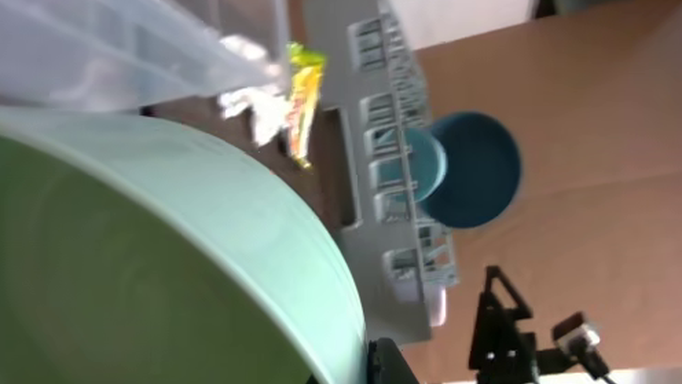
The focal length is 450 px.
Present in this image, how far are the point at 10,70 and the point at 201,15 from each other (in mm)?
91

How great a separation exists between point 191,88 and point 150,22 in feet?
0.200

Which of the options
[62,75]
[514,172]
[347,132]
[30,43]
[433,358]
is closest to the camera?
[30,43]

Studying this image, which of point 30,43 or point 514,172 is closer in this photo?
point 30,43

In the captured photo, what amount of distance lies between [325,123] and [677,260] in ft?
2.782

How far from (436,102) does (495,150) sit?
1.191 feet

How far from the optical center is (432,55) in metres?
1.095

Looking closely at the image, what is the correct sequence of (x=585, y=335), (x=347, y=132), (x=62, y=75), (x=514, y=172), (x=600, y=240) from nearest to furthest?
(x=62, y=75)
(x=585, y=335)
(x=347, y=132)
(x=514, y=172)
(x=600, y=240)

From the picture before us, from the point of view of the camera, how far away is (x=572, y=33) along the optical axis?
3.285 ft

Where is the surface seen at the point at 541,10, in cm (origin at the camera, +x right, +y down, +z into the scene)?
(46.6, -42.2, 102.3)

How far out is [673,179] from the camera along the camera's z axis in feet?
3.025

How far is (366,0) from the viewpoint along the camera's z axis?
555 millimetres

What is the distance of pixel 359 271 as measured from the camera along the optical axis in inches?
20.92

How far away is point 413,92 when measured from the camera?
0.895 metres

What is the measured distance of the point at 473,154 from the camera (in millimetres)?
780

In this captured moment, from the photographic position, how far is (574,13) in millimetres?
1004

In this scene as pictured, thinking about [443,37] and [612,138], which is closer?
[612,138]

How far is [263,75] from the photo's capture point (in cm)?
18.9

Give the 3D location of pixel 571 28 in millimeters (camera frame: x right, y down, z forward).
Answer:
(528, -375, 1003)

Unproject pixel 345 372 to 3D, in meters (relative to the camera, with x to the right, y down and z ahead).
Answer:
(0.001, 0.029, 0.070)

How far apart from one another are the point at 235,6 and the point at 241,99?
145 millimetres

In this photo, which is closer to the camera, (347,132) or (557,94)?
(347,132)

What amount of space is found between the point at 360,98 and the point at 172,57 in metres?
0.405
